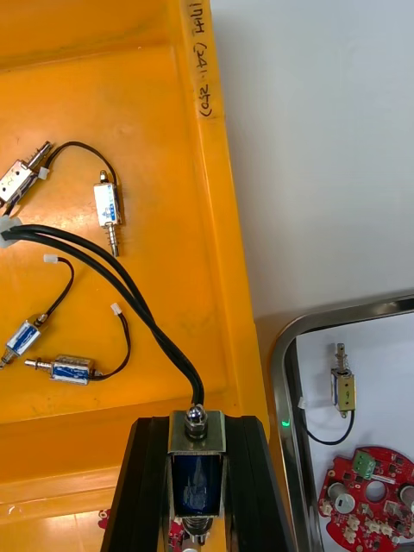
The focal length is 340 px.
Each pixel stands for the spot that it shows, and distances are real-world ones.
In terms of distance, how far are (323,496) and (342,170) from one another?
0.27 m

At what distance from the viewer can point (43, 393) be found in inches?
10.86

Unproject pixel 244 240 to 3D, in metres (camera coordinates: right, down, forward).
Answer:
(0.035, -0.021, 0.262)

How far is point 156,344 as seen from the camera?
0.27 meters

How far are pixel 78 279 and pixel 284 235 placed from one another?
16.3 cm

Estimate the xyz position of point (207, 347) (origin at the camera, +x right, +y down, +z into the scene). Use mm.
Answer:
(7, 64, 272)

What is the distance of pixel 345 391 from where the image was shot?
26.2cm

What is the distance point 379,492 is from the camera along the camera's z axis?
0.940 ft

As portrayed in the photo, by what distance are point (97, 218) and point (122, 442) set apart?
0.535 feet

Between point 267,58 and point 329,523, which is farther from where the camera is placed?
point 329,523

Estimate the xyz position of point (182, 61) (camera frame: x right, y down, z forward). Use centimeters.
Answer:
(-1.0, -12.4, 20.2)

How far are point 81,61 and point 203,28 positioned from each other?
0.11 meters

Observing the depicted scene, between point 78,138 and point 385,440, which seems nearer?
point 78,138

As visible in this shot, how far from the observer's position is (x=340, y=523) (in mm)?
281

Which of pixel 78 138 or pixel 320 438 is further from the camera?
pixel 320 438

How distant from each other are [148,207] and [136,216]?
12 millimetres

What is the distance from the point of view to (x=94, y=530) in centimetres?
29.1

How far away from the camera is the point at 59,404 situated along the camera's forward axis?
277 millimetres

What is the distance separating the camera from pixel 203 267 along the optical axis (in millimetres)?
263

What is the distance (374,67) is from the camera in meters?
0.25

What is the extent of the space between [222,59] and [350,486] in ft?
1.17
